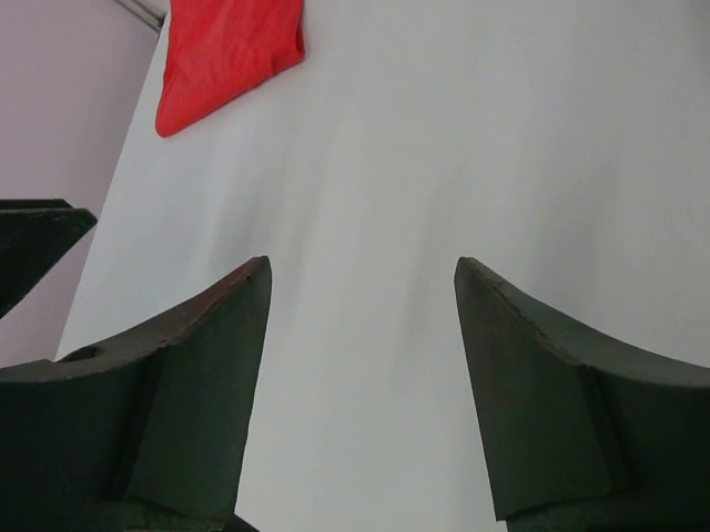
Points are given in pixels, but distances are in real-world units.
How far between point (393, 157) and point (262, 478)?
0.364 metres

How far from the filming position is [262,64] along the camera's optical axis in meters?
0.597

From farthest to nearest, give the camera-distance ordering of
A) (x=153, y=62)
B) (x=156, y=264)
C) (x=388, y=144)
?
(x=153, y=62) > (x=156, y=264) > (x=388, y=144)

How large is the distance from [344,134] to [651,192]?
33.9cm

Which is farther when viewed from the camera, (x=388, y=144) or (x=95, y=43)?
(x=95, y=43)

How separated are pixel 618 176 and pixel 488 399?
29.3cm

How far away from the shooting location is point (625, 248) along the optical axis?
0.308 metres

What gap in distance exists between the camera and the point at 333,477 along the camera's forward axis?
1.208ft

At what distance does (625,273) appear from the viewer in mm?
302

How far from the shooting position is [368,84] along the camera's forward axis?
1.748 feet

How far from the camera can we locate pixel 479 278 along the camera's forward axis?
12.5 cm

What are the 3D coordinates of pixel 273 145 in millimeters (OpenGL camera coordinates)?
(-122, 162, -589)

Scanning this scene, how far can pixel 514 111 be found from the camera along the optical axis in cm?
40.4

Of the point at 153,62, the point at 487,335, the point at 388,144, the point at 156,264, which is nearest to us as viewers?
the point at 487,335

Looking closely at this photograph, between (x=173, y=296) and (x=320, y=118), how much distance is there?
12.90 inches

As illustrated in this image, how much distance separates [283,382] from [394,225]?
20.4 centimetres

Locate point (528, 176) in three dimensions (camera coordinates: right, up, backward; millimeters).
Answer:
(153, 75, -372)

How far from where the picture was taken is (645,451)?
0.054m

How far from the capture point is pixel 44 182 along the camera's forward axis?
703 mm

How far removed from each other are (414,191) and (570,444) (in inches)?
14.67

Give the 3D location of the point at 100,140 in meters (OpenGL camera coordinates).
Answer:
(-0.494, 0.226, -0.775)

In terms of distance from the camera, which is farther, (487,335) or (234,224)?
(234,224)

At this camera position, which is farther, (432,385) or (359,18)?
(359,18)
